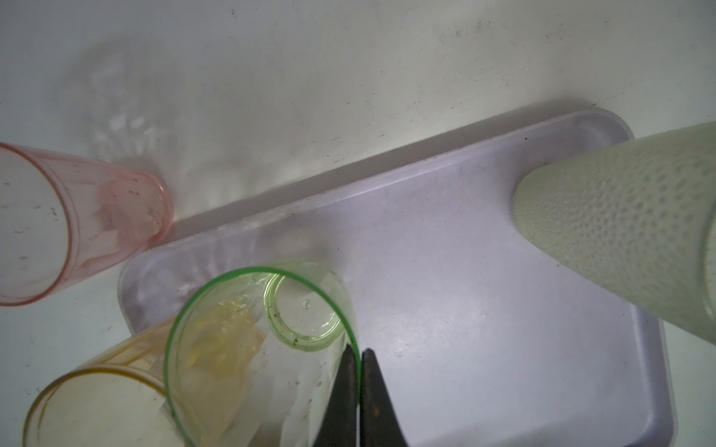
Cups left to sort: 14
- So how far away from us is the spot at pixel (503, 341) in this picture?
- 19.6 centimeters
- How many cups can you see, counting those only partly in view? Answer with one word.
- Four
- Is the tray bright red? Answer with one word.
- No
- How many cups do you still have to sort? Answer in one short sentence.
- I still have 14 cups to sort.
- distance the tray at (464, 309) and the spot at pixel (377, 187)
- 11.1 centimeters
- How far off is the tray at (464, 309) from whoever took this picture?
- 19.4 centimeters
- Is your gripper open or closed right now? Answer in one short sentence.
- My gripper is closed.
